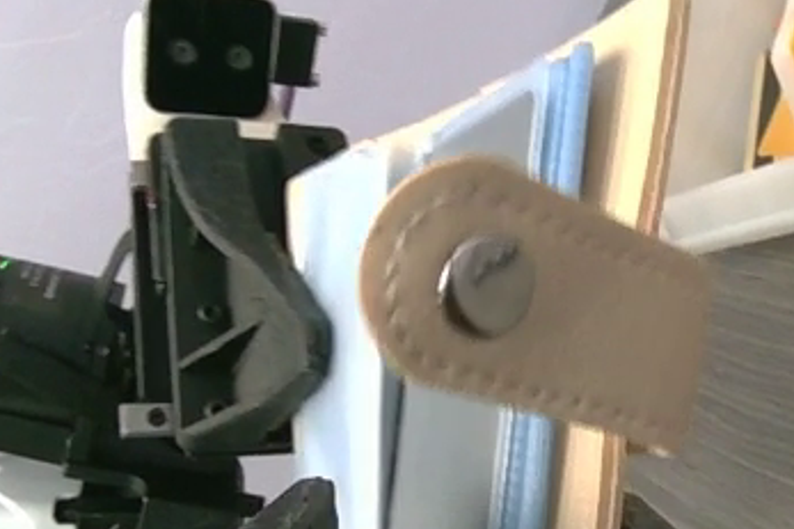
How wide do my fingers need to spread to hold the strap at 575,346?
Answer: approximately 2.3 cm
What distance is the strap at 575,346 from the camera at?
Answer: approximately 11.2 cm
